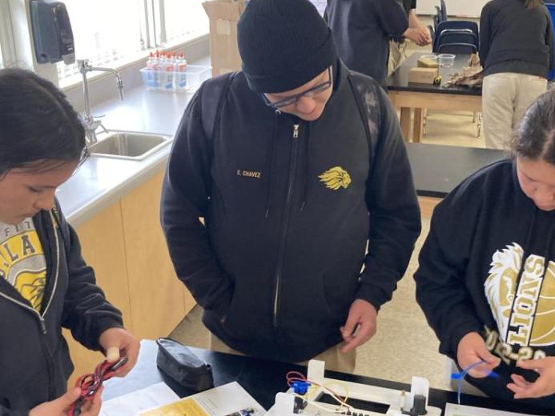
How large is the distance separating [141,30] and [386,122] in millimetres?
2878

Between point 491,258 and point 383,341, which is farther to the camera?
point 383,341

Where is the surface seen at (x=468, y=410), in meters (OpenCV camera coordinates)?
(0.35, 0.38, 1.25)

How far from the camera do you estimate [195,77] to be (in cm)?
401

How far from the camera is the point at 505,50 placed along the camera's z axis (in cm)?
394

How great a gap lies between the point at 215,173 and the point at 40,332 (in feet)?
1.72

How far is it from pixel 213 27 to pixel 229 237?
2.32 m

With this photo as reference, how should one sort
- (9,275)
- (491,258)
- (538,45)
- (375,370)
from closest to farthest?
(9,275), (491,258), (375,370), (538,45)

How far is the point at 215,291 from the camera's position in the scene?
1547mm

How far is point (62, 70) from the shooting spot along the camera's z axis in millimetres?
3233

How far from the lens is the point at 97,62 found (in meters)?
3.63

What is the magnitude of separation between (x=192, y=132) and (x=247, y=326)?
1.46 ft

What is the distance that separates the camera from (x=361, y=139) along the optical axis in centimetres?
150

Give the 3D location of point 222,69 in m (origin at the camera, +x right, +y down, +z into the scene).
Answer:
(-0.29, -0.72, 3.71)

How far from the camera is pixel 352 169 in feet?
4.87

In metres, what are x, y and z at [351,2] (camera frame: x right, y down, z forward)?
(0.42, -1.15, 3.97)

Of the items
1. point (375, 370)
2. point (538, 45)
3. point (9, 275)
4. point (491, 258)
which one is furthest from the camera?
point (538, 45)

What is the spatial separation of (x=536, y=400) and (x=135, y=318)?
166cm

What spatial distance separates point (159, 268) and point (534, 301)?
1.75 m

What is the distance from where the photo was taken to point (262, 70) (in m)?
1.34

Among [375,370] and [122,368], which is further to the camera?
[375,370]

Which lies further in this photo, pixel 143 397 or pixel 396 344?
pixel 396 344

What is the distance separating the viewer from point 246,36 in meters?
1.35
